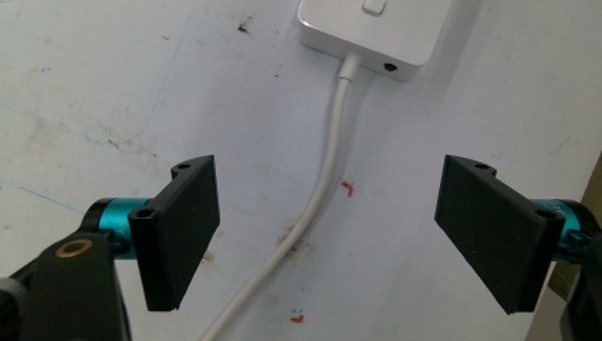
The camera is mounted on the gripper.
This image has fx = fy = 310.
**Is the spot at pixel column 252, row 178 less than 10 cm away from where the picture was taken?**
no

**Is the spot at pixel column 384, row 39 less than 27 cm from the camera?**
yes

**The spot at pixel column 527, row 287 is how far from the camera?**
7.2 cm

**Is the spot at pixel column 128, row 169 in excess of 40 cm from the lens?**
no

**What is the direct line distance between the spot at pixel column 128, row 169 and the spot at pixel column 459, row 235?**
21.7 cm

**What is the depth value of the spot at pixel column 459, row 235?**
9.8 cm

